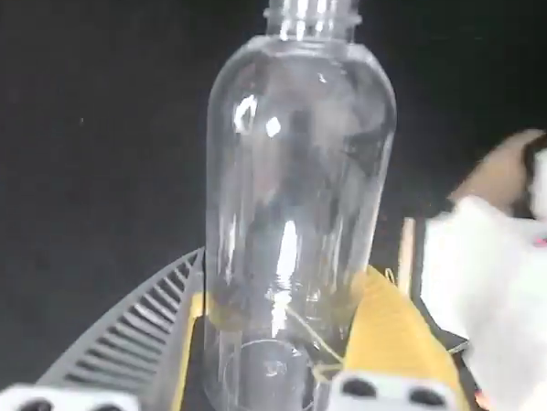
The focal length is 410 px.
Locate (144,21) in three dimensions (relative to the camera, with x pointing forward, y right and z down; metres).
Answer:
(0.166, -0.052, -0.074)

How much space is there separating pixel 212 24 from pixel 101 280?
0.141m

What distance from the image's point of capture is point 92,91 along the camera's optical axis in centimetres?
17.8

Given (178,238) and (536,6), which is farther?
(178,238)

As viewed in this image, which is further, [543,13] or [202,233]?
[202,233]

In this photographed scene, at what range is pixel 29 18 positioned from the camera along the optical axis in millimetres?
166

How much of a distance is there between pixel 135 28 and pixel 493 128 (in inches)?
6.10

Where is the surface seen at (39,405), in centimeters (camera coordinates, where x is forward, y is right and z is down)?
(7.0, -4.0, 3.4)

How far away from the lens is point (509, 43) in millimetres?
167

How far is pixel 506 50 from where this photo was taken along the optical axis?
0.168 meters

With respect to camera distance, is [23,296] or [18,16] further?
[23,296]

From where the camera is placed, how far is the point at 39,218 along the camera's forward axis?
20.5 cm

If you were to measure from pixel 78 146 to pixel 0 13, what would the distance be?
0.061 m

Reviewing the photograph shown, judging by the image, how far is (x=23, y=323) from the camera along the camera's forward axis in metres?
0.233

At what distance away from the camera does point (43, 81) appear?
6.93 inches

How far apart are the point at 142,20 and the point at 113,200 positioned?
8.3 centimetres

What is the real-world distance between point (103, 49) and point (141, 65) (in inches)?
0.64

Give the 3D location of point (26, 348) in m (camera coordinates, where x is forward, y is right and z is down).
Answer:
(0.241, -0.145, 0.084)

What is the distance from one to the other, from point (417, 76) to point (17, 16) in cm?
16.5

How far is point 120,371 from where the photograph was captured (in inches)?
3.27

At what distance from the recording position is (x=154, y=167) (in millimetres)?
192
